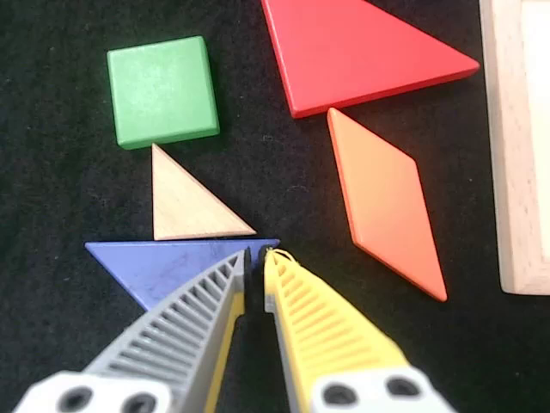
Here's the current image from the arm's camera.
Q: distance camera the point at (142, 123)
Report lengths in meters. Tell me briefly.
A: The z-distance from the camera to the point at (142, 123) is 0.132 m.
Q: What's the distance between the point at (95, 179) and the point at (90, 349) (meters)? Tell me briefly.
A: The distance from the point at (95, 179) to the point at (90, 349) is 0.058 m.
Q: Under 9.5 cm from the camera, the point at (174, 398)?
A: yes
